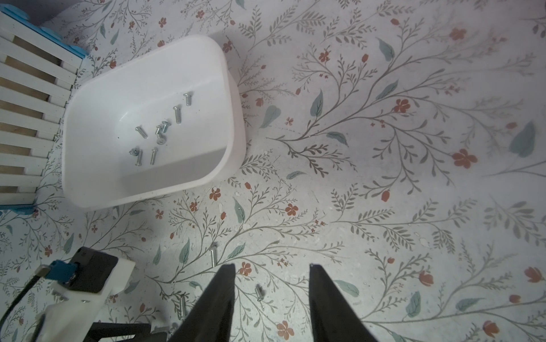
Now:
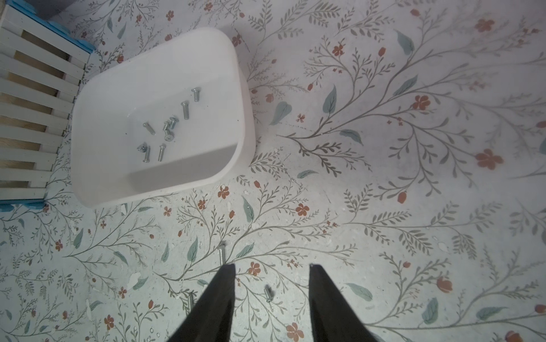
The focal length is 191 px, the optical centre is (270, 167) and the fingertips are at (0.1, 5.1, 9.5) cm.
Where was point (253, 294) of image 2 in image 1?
[244, 294]
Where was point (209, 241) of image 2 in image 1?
[201, 243]
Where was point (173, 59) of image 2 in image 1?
[164, 65]
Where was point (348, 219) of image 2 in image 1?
[335, 217]
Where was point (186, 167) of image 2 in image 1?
[178, 170]
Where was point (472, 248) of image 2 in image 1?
[451, 243]
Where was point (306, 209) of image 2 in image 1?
[296, 209]
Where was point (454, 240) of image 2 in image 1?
[434, 236]
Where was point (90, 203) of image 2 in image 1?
[82, 206]
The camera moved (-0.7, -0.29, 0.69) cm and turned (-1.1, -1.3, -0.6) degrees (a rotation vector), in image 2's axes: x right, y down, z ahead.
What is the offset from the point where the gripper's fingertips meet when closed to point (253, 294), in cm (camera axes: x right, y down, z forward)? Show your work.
Same point in image 1: (244, 294)
Lens distortion: small
Without the rotation = (244, 294) rotated by (1.1, 1.3, 0.6) degrees = (247, 288)
Disparity in x = 247 - 253 = -6 px, too small to triangulate
Depth ≈ 22.8 cm
Right of the camera ≈ -2.1 cm
Down from the camera ≈ 14.2 cm
Offset = (right, down, depth) - fingertips = (-2.1, 14.2, 22.8) - (0.1, 5.1, 9.5) = (-2.2, 9.1, 13.3) cm
Between the fingers? no
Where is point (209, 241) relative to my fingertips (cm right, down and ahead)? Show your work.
Same point in image 1: (201, 243)
Lens distortion: small
Without the rotation = (201, 243) rotated by (1.1, 1.3, 0.6) degrees = (206, 238)
Disparity in x = 206 - 209 = -3 px, too small to triangulate
Depth ≈ 25.2 cm
Right of the camera ≈ -8.1 cm
Down from the camera ≈ 9.1 cm
Offset = (right, down, depth) - fingertips = (-8.1, 9.1, 25.2) - (0.1, 5.1, 9.5) = (-8.2, 4.0, 15.7) cm
Between the fingers? no
